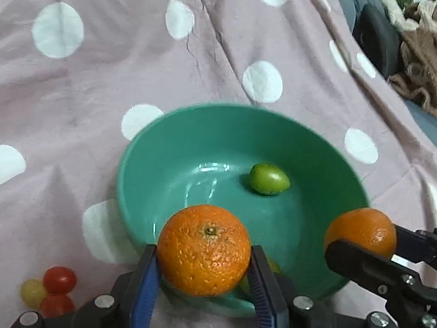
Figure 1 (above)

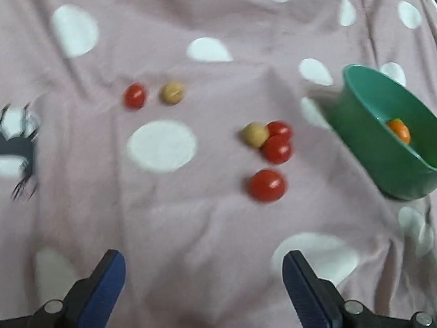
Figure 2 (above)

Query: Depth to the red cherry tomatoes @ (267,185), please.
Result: approximately 21.8 cm
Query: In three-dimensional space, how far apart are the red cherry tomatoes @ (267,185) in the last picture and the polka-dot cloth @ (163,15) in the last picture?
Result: approximately 27.5 cm
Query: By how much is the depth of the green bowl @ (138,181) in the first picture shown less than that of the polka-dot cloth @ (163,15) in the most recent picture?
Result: 9.8 cm
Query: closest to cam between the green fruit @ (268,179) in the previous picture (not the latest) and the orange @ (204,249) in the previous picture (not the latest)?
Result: the orange
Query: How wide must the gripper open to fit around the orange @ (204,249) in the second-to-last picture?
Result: approximately 3.9 cm
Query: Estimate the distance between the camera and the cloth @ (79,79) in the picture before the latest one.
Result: approximately 28.6 cm
